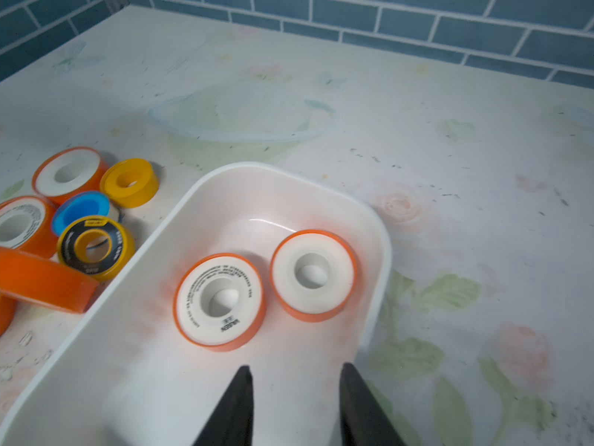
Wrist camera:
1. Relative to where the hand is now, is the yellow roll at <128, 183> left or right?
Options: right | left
left
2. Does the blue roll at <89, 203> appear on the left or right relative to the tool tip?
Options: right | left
left
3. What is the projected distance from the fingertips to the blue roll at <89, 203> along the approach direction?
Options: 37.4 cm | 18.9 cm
18.9 cm
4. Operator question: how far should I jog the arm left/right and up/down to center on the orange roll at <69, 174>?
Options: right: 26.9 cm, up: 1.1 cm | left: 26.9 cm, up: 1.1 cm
left: 26.9 cm, up: 1.1 cm
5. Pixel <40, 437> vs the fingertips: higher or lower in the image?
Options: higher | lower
lower
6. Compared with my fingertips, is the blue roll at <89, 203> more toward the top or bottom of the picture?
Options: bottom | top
top
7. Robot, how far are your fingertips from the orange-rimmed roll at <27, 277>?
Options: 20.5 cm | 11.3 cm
20.5 cm
